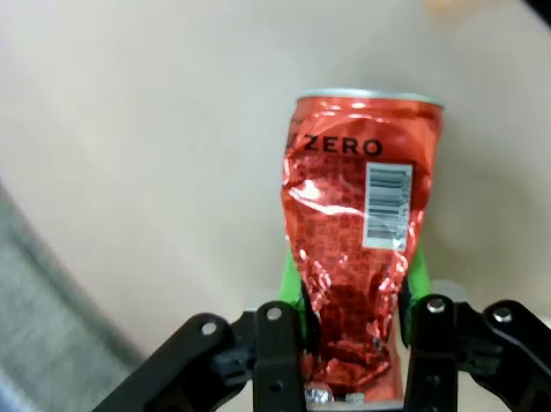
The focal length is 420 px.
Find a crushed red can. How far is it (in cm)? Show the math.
Pixel: (360, 149)
Endpoints: (287, 232), (413, 251)
Apparent size = sqrt((413 - 287)**2 + (251 - 232)**2) = 127 px
Physical size ~ 3.6 cm
Distance = focal length * physical size / apparent size = 420 * 3.6 / 127 = 11.9 cm
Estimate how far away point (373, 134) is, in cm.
11.1
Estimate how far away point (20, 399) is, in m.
0.122
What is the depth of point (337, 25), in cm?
18.4
